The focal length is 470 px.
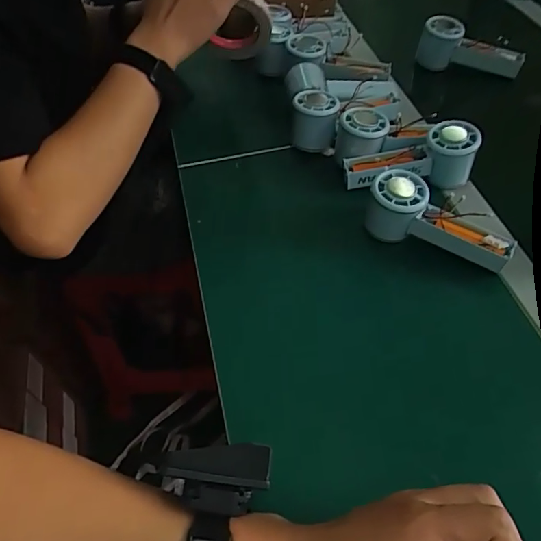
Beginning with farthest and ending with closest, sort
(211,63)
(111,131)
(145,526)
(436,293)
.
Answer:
(211,63) → (436,293) → (111,131) → (145,526)

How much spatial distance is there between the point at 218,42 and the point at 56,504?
1.907 ft

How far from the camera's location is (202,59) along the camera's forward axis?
66.8 centimetres

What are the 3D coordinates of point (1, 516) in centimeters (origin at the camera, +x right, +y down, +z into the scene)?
(-16.5, 15.1, 29.1)

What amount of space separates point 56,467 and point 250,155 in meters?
0.423

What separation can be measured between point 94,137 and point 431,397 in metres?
0.480

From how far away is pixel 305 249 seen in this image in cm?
54.2

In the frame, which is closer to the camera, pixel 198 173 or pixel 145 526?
pixel 145 526

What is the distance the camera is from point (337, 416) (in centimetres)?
58.8

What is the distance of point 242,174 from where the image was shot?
601 millimetres

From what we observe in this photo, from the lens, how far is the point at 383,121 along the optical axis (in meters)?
0.538

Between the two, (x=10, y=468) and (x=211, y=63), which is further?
(x=211, y=63)

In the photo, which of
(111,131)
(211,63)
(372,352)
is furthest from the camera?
(211,63)

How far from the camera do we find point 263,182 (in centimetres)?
59.7

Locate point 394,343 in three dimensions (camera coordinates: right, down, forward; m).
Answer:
(0.149, 0.088, 0.567)

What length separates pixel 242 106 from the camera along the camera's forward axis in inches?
29.69

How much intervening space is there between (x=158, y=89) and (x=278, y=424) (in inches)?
16.18

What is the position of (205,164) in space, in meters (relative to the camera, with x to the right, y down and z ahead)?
(-0.083, -0.136, 0.601)

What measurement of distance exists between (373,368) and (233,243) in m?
0.229

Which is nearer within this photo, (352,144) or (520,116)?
(352,144)

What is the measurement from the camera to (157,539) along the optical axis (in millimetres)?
289

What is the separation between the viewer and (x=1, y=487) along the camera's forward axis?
29.4 cm

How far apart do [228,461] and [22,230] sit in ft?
0.924
